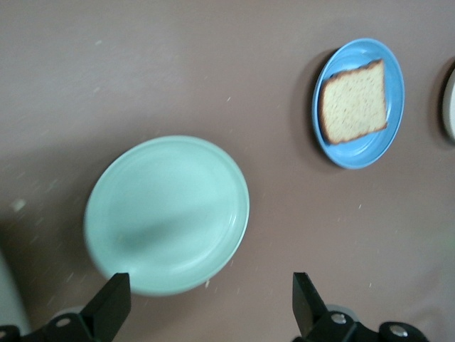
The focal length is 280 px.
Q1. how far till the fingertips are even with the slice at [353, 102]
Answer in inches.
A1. 10.9 in

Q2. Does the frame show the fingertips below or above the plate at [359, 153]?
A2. below

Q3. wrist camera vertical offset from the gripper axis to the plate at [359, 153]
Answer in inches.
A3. up: 2.8 in

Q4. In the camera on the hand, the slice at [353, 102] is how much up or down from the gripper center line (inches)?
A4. up: 5.9 in

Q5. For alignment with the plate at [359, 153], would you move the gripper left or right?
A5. right

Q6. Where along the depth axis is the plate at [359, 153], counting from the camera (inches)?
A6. 18.6 in

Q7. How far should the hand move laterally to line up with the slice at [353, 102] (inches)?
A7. right: 8.0 in

